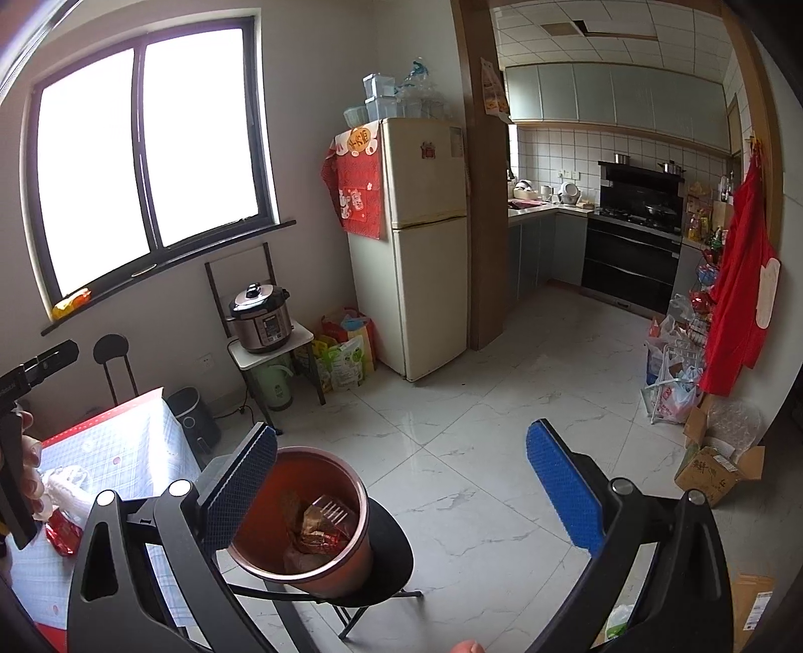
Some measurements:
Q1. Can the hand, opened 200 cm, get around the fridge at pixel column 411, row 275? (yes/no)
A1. Yes

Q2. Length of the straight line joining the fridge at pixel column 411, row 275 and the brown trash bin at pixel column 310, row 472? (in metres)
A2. About 1.076 m, straight-line.

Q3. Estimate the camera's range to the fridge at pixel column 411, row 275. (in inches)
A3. Close to 56.1 in.

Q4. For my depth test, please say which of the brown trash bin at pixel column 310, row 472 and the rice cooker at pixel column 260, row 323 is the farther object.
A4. I'd go with the rice cooker.

